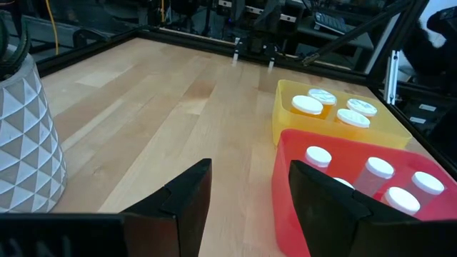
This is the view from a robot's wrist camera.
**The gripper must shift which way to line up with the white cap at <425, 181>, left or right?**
right

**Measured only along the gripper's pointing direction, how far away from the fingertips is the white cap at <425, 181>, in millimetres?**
110

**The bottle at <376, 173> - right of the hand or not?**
yes

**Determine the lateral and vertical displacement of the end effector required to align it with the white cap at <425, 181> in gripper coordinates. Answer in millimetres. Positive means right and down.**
[+193, +75]

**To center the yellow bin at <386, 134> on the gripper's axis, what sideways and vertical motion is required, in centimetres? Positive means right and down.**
[+19.7, +5.3]

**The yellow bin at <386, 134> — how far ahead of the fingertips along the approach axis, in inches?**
7.5

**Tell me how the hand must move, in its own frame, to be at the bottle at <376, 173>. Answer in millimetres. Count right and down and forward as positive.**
[+144, +70, +116]

